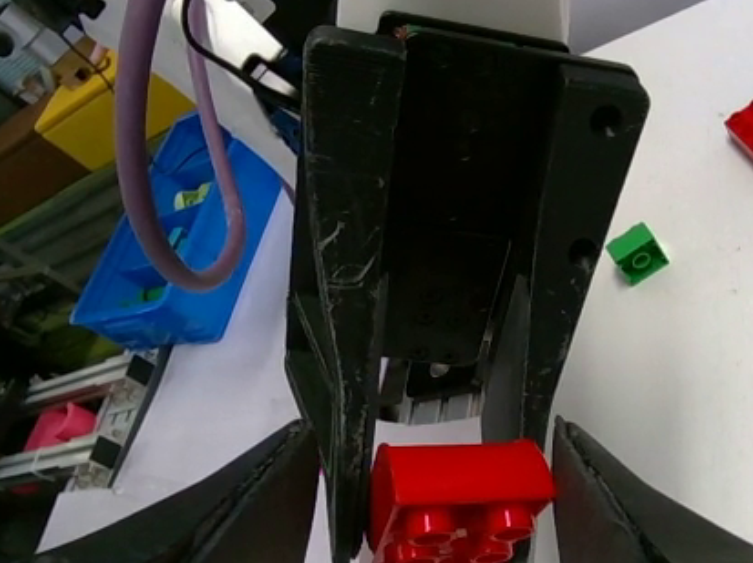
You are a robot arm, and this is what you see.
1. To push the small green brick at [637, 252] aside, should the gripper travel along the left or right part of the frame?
Right
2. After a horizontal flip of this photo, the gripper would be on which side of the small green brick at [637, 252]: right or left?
Right
